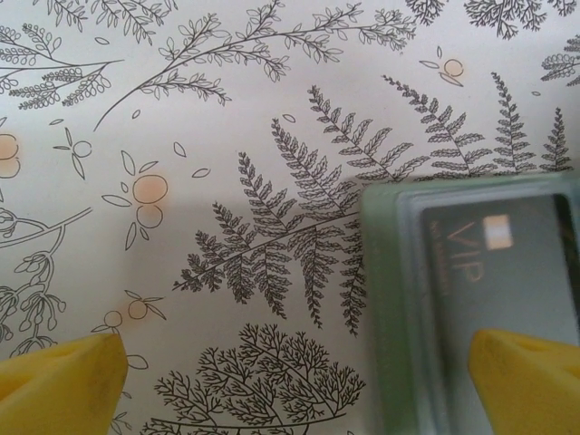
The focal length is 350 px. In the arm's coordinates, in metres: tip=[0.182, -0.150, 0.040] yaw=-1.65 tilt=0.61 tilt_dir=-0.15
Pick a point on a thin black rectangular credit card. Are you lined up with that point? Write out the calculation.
Thin black rectangular credit card: pixel (502, 257)
Where the gripper would land if lowered straight down: (295, 329)
Offset right in the picture ≈ 0.070 m
Offset up in the picture ≈ 0.024 m
Picture right, in the arm's axes = (cos(yaw), sin(yaw)) = (cos(-1.65), sin(-1.65)) = (-0.079, -0.997)
Picture up, in the arm's axes = (-sin(yaw), cos(yaw)) = (0.997, -0.079)
Move = offset right × picture right + offset up × picture up = 0.070 × (-0.079, -0.997) + 0.024 × (0.997, -0.079) = (0.018, -0.072) m
New position = tip + move = (0.182, -0.150) + (0.018, -0.072) = (0.200, -0.222) m
Length of the move = √(0.018² + (-0.072)²) = 0.074 m
Lined up (within 0.02 m)? 0.074 ≥ 0.02, so no
